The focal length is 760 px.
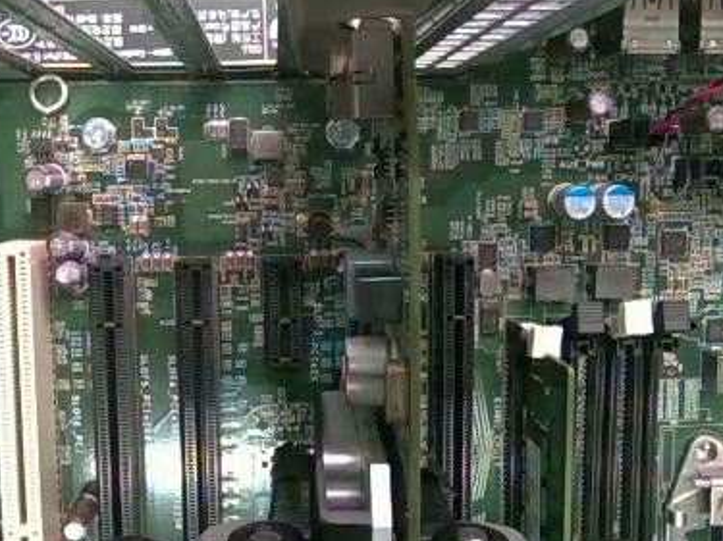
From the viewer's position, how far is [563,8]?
10.8 cm

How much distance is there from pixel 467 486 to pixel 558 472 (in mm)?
28

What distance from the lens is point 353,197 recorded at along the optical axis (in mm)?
185

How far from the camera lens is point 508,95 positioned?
0.610ft

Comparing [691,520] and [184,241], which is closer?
[184,241]

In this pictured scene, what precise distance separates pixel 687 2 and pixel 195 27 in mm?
117

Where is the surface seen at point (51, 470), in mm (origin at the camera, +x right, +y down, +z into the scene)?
(-74, 48, 179)

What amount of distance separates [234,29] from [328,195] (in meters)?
0.046

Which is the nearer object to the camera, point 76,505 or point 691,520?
point 76,505

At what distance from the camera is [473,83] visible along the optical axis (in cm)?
18.4

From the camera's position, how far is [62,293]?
178 mm

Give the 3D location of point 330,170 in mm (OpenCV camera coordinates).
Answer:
(-8, -24, 183)

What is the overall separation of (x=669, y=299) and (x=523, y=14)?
11.1cm

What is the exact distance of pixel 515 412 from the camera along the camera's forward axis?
191 mm

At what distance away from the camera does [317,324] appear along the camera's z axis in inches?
7.37

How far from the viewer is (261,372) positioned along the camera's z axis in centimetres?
18.7

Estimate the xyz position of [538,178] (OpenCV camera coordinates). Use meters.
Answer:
(0.043, -0.023, 0.189)

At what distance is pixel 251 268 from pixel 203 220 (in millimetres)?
17

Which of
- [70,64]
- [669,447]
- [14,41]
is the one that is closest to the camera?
[14,41]

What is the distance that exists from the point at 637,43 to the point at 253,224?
3.83 inches

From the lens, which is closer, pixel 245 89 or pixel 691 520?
pixel 245 89

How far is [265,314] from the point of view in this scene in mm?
183

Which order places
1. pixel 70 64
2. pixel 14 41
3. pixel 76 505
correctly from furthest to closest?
1. pixel 76 505
2. pixel 70 64
3. pixel 14 41
